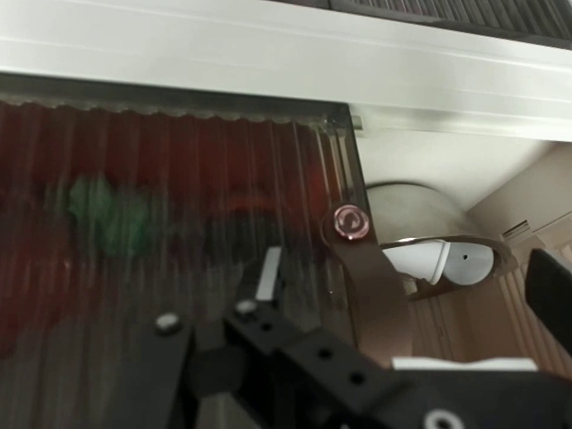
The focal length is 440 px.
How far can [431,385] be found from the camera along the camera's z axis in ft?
0.282

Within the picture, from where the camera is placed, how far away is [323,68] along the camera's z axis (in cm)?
20.7

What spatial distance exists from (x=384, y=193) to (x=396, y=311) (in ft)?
0.667

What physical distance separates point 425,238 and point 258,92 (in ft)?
0.551

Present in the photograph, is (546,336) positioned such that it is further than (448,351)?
No

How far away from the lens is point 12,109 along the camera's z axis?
0.178 m

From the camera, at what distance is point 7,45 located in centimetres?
18.0

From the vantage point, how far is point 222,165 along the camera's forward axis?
0.187 m

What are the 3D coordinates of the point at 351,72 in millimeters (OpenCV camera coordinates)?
(32, -69, 210)

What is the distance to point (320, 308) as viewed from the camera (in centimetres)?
16.9

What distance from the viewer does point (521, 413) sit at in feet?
0.265

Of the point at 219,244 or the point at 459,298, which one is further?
the point at 459,298

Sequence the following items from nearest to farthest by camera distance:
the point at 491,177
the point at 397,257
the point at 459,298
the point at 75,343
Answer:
the point at 75,343 → the point at 397,257 → the point at 491,177 → the point at 459,298

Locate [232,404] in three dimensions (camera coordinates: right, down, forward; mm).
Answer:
(-18, 65, 151)

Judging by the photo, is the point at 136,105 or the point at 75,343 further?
the point at 136,105

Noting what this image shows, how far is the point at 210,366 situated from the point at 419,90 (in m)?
0.169

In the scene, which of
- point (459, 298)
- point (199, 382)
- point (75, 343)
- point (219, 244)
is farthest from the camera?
point (459, 298)

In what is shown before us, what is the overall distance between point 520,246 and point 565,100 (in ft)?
0.574

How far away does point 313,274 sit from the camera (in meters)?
0.174

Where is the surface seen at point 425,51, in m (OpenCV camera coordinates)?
(0.075, -0.087, 0.228)

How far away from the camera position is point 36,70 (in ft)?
0.585

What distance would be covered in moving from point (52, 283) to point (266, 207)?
80 mm

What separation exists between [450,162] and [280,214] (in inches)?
8.27
